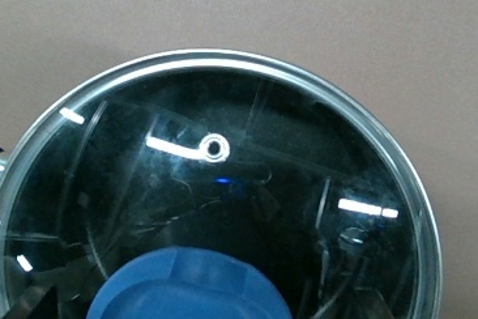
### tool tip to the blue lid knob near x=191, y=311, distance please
Around 2.9cm

